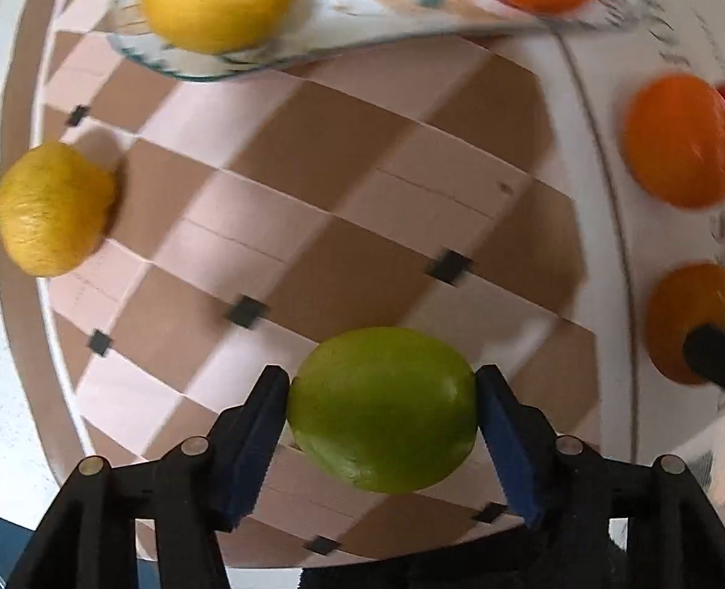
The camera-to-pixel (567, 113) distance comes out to 134mm.
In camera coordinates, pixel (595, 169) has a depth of 136mm.
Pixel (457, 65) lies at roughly 134mm from the camera.
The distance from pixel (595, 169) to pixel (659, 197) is 32mm.
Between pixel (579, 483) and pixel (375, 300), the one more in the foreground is pixel (579, 483).
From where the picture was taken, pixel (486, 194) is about 139mm away.
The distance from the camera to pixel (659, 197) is 115mm.
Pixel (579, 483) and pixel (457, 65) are 154mm apart.
